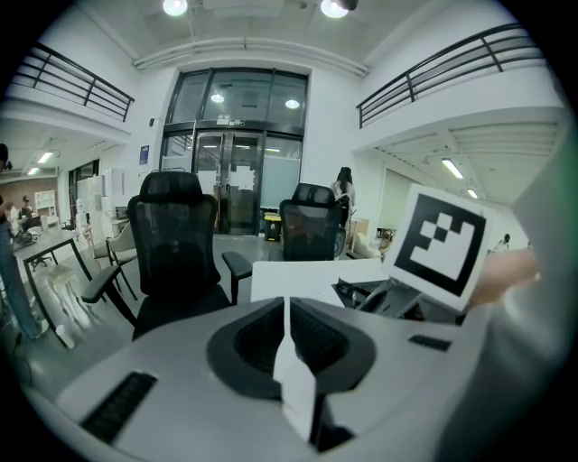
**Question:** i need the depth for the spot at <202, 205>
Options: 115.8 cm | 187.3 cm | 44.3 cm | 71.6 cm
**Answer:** 71.6 cm

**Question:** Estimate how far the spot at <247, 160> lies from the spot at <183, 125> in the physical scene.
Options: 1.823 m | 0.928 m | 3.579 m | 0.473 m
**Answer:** 1.823 m

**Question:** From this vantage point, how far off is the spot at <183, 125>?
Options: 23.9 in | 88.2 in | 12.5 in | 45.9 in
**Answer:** 88.2 in

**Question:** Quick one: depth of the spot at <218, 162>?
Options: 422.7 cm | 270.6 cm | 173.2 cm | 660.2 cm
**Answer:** 270.6 cm

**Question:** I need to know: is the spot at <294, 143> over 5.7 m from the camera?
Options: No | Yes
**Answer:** No

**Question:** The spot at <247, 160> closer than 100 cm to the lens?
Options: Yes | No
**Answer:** No

